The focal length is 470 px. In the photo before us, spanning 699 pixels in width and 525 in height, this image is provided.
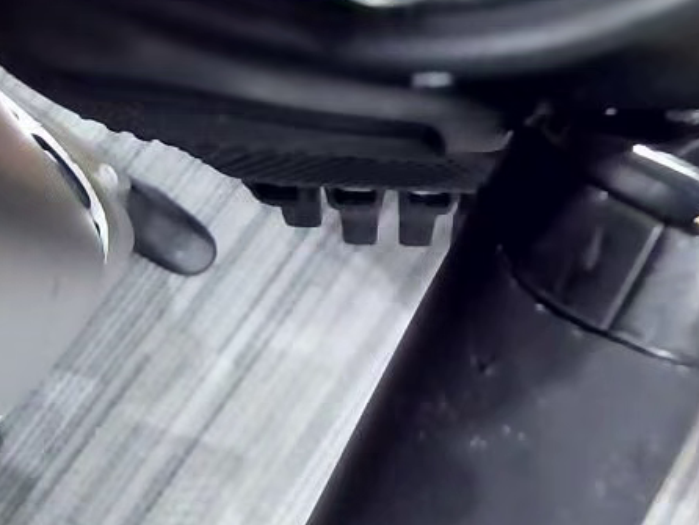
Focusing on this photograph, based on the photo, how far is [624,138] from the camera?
2.29 inches

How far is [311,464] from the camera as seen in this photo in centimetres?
63.2

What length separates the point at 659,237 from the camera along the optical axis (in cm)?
5.7

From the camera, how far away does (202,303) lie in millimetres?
600

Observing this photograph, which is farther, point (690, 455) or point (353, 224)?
point (690, 455)

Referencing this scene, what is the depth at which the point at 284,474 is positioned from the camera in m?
0.625

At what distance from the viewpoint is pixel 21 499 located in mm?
561

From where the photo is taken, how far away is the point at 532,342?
6.4 cm

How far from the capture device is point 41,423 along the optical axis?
56.5cm

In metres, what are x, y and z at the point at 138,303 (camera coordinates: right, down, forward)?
(-0.243, 0.050, 0.585)

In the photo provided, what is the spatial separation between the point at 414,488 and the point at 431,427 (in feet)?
0.034

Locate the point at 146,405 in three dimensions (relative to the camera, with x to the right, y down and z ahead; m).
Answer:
(-0.241, 0.173, 0.588)

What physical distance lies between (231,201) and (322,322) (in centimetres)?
18.8

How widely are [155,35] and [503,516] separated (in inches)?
2.90

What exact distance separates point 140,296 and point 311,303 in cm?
19.6

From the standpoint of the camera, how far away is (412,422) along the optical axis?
0.241 feet

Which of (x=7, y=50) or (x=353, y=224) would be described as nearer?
(x=7, y=50)

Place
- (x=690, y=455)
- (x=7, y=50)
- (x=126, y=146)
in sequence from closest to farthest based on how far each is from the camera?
(x=7, y=50)
(x=126, y=146)
(x=690, y=455)

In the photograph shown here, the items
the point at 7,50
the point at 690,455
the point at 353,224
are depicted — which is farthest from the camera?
the point at 690,455

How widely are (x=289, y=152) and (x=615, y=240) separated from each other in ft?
0.151

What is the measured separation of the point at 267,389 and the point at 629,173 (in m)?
0.605

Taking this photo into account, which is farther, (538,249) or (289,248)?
(289,248)

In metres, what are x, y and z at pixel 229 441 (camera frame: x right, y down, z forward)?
(-0.153, 0.231, 0.610)
